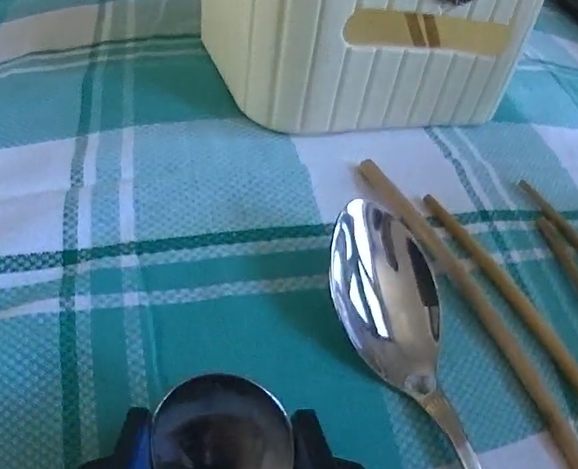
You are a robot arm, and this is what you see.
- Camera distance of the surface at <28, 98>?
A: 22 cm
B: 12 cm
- A
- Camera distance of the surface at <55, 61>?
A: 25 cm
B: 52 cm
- A
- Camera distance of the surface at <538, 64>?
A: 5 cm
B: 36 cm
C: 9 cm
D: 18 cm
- B
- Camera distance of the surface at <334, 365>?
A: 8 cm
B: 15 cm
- B
